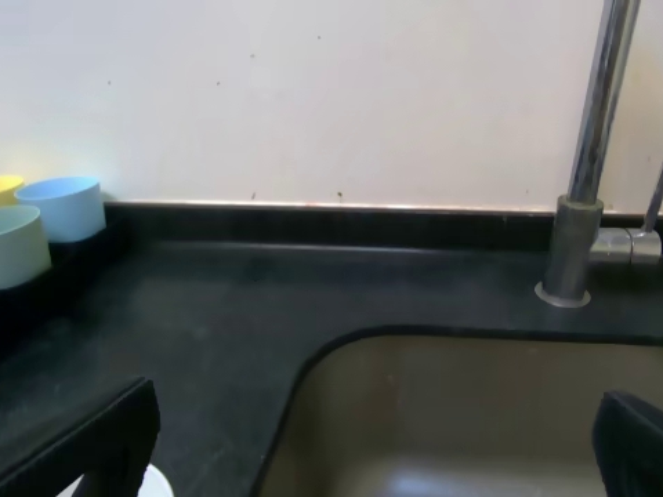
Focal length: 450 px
The faucet sits 32.9 cm from the gripper's fingertips.
